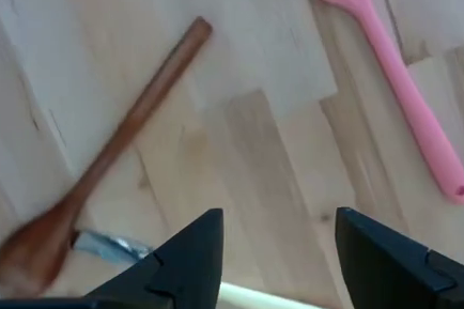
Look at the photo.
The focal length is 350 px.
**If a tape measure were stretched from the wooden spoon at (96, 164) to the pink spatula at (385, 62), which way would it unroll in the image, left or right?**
right

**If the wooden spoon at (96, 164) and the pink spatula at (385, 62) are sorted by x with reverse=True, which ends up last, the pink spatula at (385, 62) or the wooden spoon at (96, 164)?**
the wooden spoon

